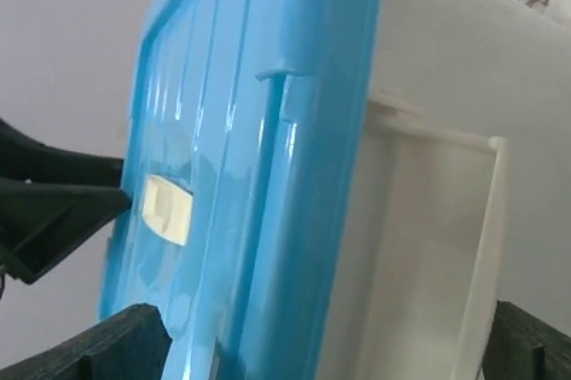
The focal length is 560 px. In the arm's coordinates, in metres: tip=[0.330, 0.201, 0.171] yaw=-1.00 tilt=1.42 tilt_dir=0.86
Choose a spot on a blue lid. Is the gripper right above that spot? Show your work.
Blue lid: pixel (257, 51)
Where the gripper would land: (321, 313)
Error right in the image ≈ 0.023 m (measured in the arm's xy plane; from this camera angle, the point appears left of the landing spot)
Error up in the image ≈ 0.058 m
Image right, in the arm's axes = (cos(yaw), sin(yaw)) = (cos(-1.00), sin(-1.00)) = (0.540, -0.841)
Image up, in the arm's axes = (-sin(yaw), cos(yaw)) = (0.841, 0.540)
Move = error right × image right + error up × image up = 0.023 × (0.540, -0.841) + 0.058 × (0.841, 0.540) = (0.061, 0.012) m
Target = tip + move = (0.330, 0.201) + (0.061, 0.012) = (0.391, 0.213) m
Length of the move = √(0.061² + 0.012²) = 0.062 m
Lined up (within 0.02 m)? 0.062 ≥ 0.02, so no
